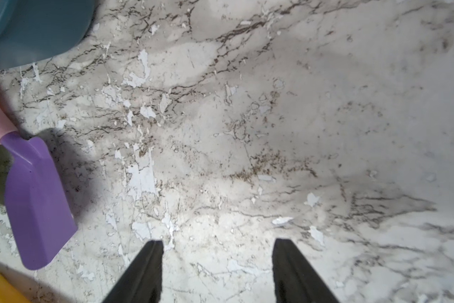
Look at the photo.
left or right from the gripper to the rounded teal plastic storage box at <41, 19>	Left.
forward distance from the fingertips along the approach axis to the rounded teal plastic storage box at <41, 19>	3.3 in.
